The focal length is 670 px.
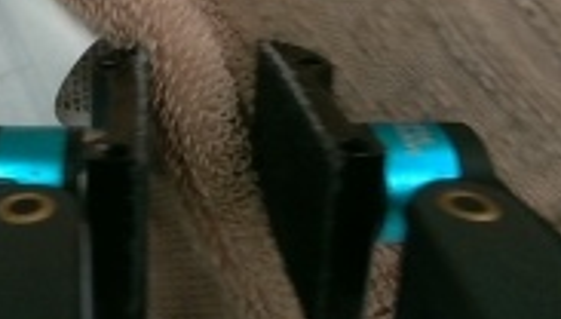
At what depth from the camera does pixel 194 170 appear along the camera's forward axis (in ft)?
0.326

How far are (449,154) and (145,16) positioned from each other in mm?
50

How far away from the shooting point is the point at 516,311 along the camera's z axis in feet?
0.206

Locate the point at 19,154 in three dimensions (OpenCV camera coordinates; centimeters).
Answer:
(-3.1, 0.0, 7.6)

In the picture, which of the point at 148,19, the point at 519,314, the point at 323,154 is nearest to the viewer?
the point at 519,314

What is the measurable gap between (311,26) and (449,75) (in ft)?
0.079

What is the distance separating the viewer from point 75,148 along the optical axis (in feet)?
0.254

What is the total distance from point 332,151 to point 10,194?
0.037m

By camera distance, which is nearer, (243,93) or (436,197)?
(436,197)

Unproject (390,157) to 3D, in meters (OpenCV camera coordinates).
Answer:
(0.012, 0.000, 0.084)

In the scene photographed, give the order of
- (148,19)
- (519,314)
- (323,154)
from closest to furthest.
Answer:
(519,314)
(323,154)
(148,19)

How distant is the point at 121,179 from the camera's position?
0.241ft

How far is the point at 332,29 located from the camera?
12.1 centimetres

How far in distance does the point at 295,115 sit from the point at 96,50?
32 millimetres

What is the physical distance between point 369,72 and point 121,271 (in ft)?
0.207

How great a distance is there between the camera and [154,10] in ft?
0.344

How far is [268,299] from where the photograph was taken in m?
0.098

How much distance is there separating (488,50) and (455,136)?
0.034m

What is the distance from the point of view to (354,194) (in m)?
0.082

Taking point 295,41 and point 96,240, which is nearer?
point 96,240

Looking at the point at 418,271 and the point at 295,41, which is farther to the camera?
the point at 295,41

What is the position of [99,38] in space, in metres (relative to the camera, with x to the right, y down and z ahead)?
(-0.028, -0.019, 0.102)

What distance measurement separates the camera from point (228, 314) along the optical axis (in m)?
0.097
